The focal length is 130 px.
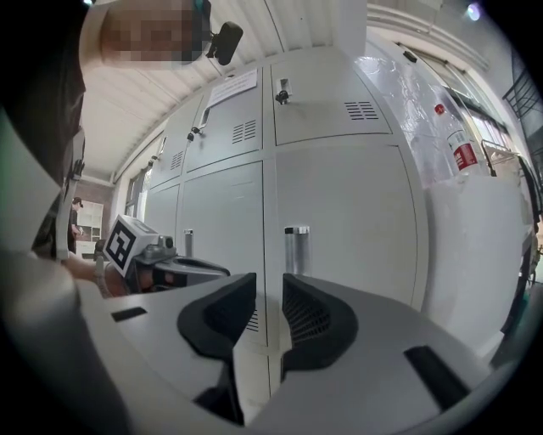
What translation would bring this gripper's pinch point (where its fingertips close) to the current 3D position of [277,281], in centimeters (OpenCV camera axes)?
(1.7, 6.4, 10.6)

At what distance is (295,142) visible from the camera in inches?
9.13

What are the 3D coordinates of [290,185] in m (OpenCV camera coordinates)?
(0.033, -0.053, 0.220)

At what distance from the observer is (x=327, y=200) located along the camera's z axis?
0.198 metres

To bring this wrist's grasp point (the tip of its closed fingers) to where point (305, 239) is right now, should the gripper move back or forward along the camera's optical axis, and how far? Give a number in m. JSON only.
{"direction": "forward", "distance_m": 0.095}

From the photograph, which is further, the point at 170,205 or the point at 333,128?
the point at 170,205

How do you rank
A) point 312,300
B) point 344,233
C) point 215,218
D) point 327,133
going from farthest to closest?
point 215,218 → point 327,133 → point 344,233 → point 312,300

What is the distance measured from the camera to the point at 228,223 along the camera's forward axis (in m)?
0.266

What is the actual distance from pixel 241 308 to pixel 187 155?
46.4 centimetres

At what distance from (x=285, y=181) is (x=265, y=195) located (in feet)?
0.152

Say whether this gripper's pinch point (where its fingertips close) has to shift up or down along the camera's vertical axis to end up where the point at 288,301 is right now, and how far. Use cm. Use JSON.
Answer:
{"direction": "down", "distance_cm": 1.9}

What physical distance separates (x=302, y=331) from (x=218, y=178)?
0.321m

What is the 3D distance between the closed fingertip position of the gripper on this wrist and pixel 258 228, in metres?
0.138

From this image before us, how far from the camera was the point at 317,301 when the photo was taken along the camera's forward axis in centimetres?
6.4

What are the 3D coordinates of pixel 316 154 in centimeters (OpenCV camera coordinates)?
(7.9, -11.0, 20.9)

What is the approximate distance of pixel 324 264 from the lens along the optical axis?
19.0 centimetres

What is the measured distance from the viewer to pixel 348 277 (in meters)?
0.175

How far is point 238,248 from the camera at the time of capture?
0.251 metres

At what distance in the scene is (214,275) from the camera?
15.1cm

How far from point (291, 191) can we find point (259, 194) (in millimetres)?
66

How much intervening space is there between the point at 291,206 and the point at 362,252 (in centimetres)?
13.8

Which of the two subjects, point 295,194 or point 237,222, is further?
point 237,222

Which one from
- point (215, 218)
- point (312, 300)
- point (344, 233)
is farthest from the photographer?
point (215, 218)

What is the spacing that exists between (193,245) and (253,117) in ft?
1.223

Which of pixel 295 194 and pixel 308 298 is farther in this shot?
pixel 295 194

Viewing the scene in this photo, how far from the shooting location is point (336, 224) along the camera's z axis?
7.47 inches

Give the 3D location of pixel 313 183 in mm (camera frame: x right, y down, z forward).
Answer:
(70, -53, 207)
